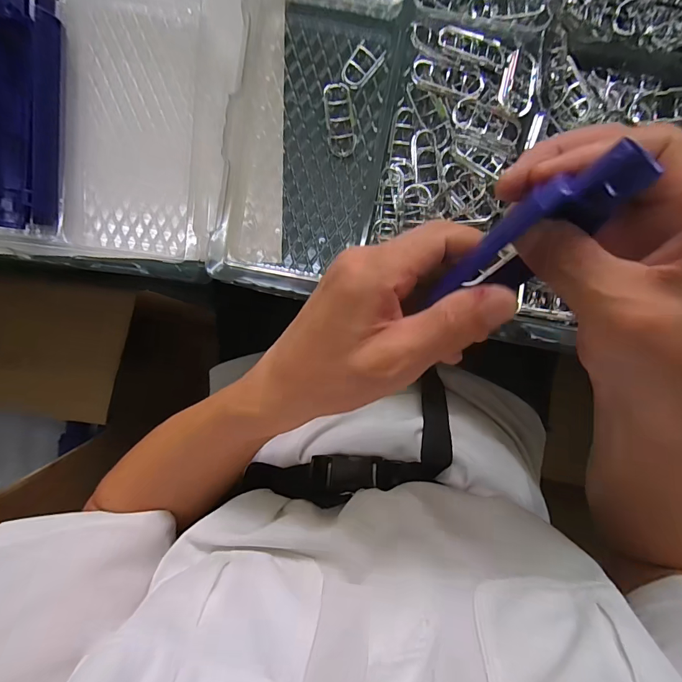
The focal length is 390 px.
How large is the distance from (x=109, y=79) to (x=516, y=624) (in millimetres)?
473

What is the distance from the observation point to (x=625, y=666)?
0.183 metres

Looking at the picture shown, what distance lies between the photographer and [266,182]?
319 mm

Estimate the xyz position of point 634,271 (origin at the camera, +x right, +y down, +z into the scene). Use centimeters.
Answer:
(11.6, -2.8, 15.5)

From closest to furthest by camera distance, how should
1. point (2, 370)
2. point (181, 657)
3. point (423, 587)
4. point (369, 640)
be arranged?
1. point (181, 657)
2. point (369, 640)
3. point (423, 587)
4. point (2, 370)

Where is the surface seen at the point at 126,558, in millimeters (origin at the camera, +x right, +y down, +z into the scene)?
(-141, 143, 257)

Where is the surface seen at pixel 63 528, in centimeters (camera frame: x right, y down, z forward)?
(-19.7, 13.3, 27.7)

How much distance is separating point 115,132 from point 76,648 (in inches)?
13.91

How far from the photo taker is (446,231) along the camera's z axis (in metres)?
0.189

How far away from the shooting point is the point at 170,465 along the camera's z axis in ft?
0.924

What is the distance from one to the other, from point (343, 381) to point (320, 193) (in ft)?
0.621

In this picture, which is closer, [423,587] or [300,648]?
[300,648]

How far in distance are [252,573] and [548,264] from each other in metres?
0.243

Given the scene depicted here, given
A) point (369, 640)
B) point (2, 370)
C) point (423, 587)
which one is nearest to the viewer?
point (369, 640)

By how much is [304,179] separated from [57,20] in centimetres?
21.5

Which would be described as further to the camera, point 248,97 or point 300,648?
point 248,97

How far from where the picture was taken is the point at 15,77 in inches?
11.66

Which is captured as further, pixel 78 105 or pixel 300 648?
pixel 78 105

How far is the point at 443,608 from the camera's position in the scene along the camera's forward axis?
0.228 metres

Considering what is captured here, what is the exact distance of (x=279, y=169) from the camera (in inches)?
12.55

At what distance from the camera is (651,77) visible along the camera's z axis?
284mm

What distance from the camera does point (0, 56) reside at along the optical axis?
29.3 centimetres

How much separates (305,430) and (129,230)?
0.228m
